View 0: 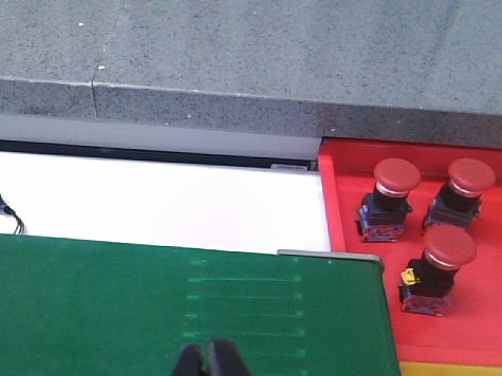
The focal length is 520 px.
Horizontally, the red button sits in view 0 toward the right.
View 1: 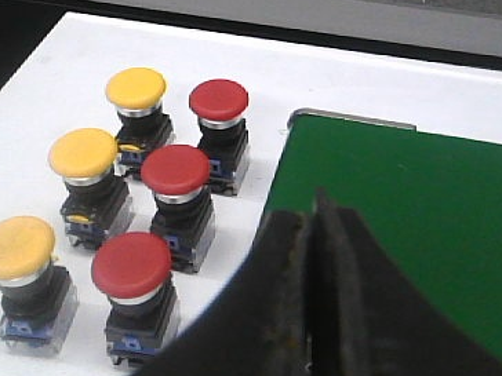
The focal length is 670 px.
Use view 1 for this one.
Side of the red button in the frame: left.
